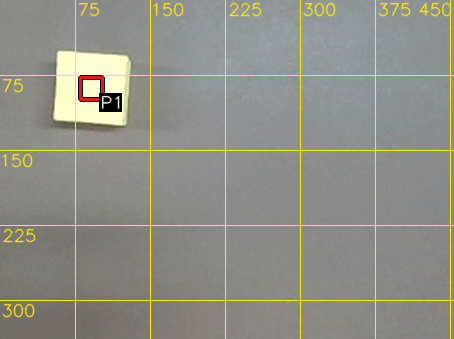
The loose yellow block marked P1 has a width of 6.5 cm.
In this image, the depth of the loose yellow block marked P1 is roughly 56.1 cm.
